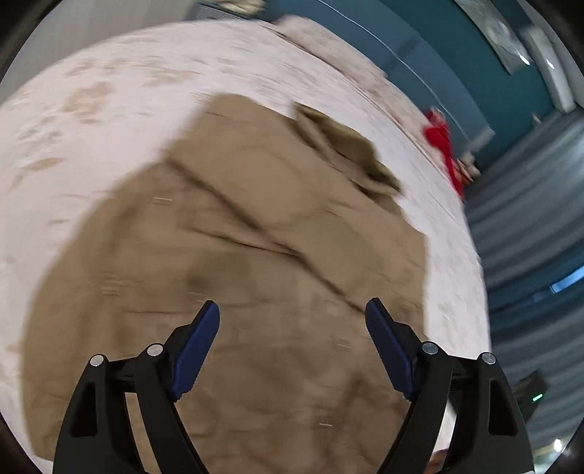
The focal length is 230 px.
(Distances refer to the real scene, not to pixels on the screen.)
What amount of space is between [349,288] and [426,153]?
1.296 m

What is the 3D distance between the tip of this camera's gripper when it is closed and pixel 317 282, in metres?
0.121

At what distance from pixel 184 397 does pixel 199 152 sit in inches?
9.79

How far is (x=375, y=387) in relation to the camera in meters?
0.225

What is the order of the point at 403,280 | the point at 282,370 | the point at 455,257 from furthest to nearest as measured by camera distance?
1. the point at 455,257
2. the point at 403,280
3. the point at 282,370

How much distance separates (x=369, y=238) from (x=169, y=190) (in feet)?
0.925

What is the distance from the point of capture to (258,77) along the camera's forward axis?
17.57 inches

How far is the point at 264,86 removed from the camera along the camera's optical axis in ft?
1.444

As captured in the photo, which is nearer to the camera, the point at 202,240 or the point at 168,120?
the point at 202,240

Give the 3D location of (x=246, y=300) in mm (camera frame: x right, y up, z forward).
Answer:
(-43, -51, 200)

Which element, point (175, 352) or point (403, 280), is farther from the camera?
point (403, 280)

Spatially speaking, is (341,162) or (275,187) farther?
(341,162)

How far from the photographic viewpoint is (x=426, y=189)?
803 millimetres

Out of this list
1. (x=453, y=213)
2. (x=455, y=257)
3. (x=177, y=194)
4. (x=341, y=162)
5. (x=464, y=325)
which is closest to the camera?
(x=177, y=194)

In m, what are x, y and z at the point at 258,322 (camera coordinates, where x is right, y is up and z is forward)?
(-0.031, -0.070, 0.195)

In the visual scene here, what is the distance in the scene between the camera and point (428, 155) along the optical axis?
1.145m

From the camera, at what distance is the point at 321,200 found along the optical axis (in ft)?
0.970

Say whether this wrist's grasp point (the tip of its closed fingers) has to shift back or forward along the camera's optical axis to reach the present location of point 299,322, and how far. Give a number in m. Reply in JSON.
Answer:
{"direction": "forward", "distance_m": 0.084}

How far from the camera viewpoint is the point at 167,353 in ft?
0.225

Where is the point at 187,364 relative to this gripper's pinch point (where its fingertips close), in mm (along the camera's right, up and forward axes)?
(-40, -11, -60)

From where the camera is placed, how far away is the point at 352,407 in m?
0.195

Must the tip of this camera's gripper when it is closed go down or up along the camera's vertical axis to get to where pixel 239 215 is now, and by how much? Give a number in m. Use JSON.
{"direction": "up", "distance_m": 0.066}

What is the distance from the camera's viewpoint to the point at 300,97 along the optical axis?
0.509 meters

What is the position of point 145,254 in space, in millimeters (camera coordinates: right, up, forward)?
(-128, -9, 166)

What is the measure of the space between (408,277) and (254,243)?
0.970 ft

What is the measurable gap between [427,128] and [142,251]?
1.520 meters

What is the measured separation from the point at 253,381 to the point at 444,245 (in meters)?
0.765
